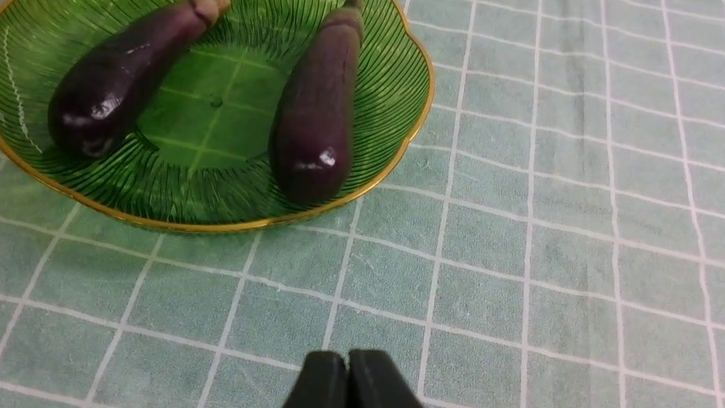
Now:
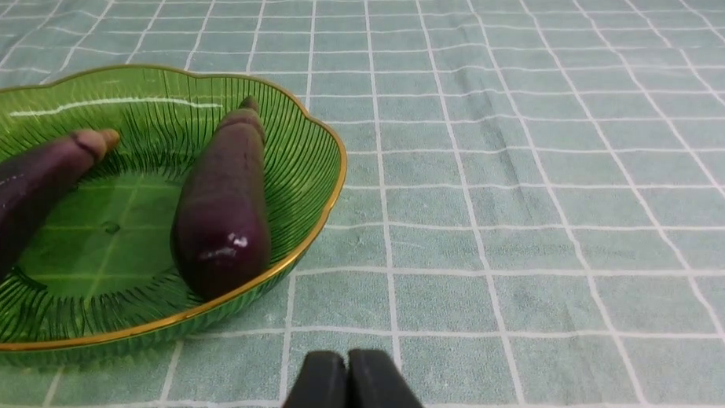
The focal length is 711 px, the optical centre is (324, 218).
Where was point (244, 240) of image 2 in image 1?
[332, 160]
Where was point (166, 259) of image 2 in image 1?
[258, 144]
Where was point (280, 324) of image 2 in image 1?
[346, 228]
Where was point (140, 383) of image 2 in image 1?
[228, 254]
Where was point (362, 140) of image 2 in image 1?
[451, 53]
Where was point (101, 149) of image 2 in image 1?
[214, 17]
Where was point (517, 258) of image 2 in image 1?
[559, 211]
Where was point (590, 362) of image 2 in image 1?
[590, 321]
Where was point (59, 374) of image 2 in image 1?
[165, 233]
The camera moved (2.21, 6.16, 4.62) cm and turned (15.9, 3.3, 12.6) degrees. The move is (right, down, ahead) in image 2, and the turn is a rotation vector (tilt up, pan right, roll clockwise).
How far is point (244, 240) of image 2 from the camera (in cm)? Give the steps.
In image 1: (332, 160)
Lens distortion: small
Corrected for the turn = (332, 160) rotated by (-15.9, -3.3, -12.6) degrees = (300, 362)
Parallax in y = 362 - 240 = 122 px
Pixels from centre = 362 - 218 = 144 px
Depth = (focal length * move down - pixels from centre * move ahead) / parallax = (711 * 6.16 - 144 * 4.62) / 122 = (4379.76 - 665.28) / 122 = 3714.48 / 122 = 30.4 cm
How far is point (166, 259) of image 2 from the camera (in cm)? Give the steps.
In image 1: (258, 144)
Lens distortion: small
Corrected for the turn = (258, 144) rotated by (-15.9, -3.3, -12.6) degrees = (223, 363)
Parallax in y = 363 - 259 = 104 px
Pixels from centre = 363 - 218 = 145 px
Depth = (focal length * move down - pixels from centre * move ahead) / parallax = (711 * 6.16 - 145 * 4.62) / 104 = (4379.76 - 669.9) / 104 = 3709.86 / 104 = 35.7 cm
